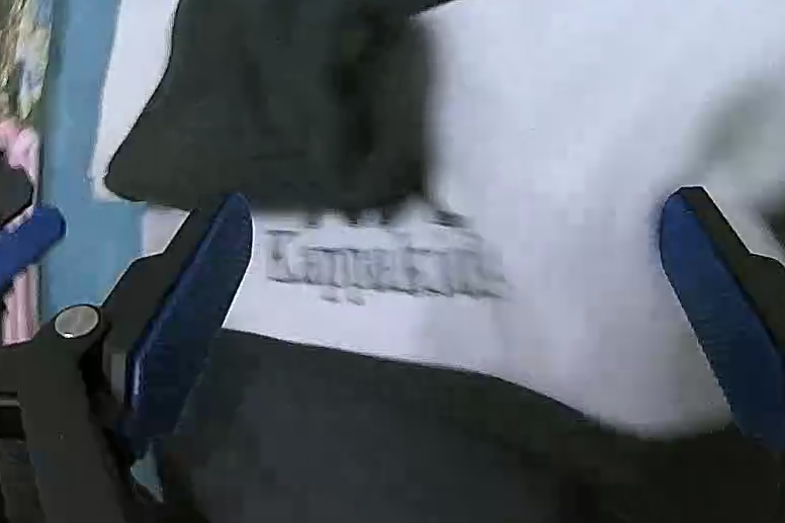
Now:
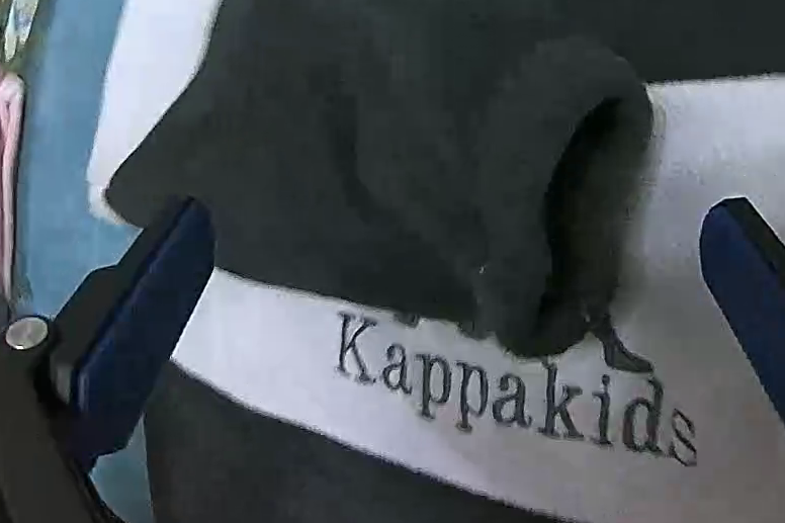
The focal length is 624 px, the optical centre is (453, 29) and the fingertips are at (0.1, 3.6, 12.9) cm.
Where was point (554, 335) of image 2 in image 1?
[405, 211]
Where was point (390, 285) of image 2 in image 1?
[300, 200]
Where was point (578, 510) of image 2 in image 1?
[439, 356]
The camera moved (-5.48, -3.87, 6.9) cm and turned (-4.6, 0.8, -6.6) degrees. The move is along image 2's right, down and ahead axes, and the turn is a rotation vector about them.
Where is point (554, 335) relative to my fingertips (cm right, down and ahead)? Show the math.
Same point in image 1: (405, 211)
Lens distortion: too large to triangulate
Estimated depth ≈ 13.9 cm
Right of the camera ≈ 2.5 cm
Down from the camera ≈ 7.5 cm
Offset = (right, down, depth) − fingertips = (2.5, 7.5, 13.9) − (0.1, 3.6, 12.9) = (2.4, 3.9, 1.0) cm
Between the fingers? no
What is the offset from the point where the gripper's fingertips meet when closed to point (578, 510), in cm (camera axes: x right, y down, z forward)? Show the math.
Same point in image 1: (439, 356)
Lens distortion: too large to triangulate
Estimated depth ≈ 13.4 cm
Right of the camera ≈ 3.5 cm
Down from the camera ≈ 13.5 cm
Offset = (right, down, depth) − fingertips = (3.5, 13.5, 13.4) − (0.1, 3.6, 12.9) = (3.4, 9.9, 0.5) cm
Between the fingers? no
